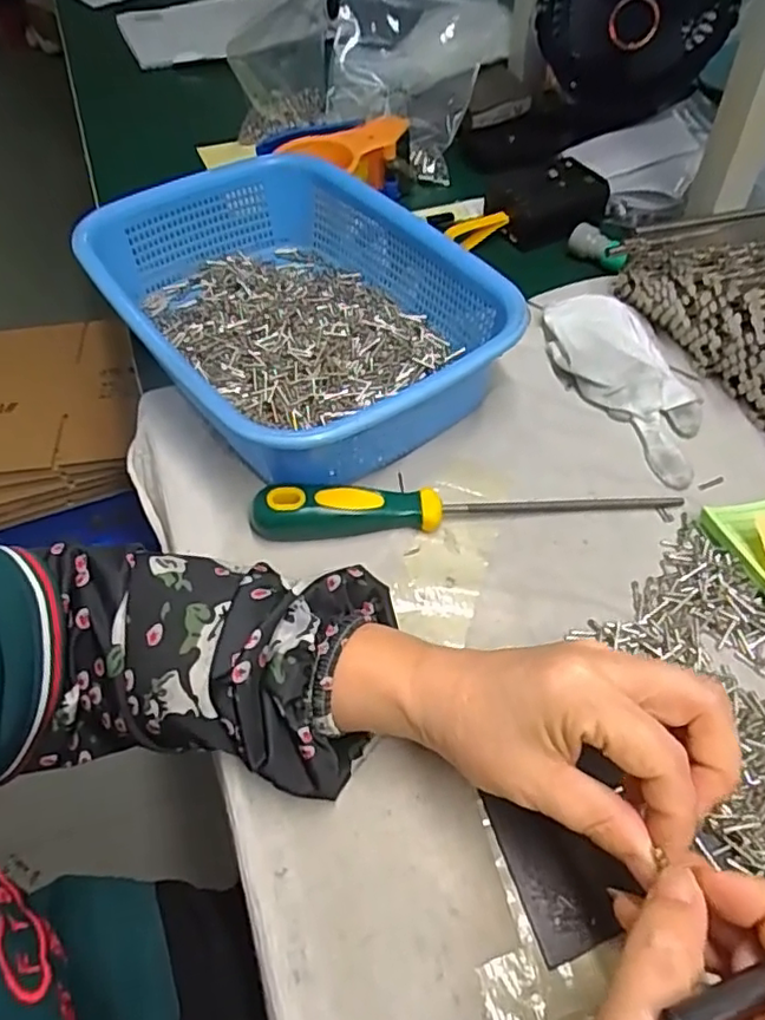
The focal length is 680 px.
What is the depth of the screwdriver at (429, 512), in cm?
38.9
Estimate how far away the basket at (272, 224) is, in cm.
46.9
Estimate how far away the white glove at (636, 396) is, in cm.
46.5
